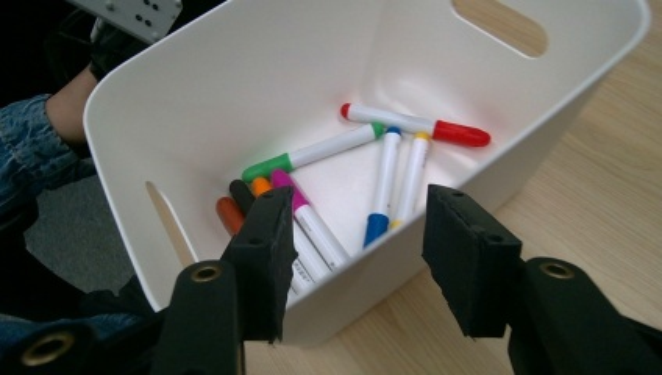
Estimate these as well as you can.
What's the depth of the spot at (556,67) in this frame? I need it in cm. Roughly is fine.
Approximately 21 cm.
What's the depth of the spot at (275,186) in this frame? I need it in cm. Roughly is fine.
Approximately 29 cm.
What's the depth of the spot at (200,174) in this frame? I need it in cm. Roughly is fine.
Approximately 28 cm.
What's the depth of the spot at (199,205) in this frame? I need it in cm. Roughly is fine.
Approximately 27 cm.
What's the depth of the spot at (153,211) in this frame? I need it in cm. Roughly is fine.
Approximately 18 cm.
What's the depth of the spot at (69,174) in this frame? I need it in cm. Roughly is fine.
Approximately 35 cm.
